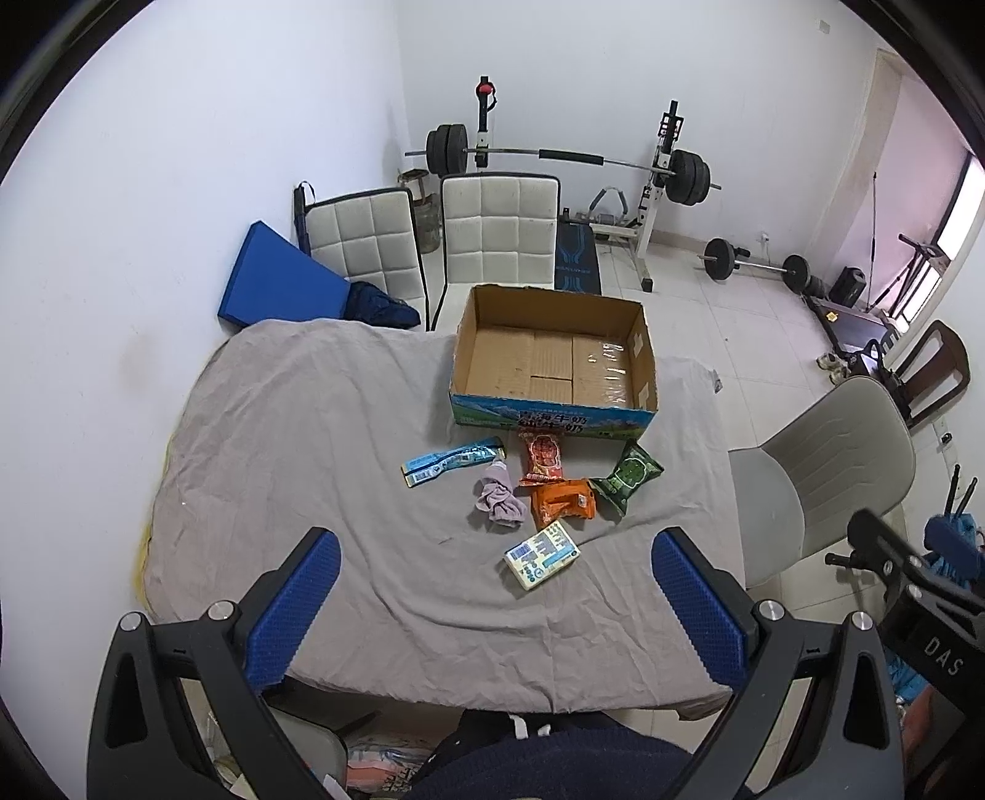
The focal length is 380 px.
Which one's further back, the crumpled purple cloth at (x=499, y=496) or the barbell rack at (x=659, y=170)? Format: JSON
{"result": "barbell rack"}
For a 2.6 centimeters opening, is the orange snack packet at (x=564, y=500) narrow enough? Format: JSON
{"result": false}
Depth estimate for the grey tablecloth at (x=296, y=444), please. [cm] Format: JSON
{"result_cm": 65.1}
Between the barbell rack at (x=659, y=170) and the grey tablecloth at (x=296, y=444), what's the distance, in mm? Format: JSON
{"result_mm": 1966}
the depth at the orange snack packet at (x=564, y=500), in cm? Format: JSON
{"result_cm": 59.5}
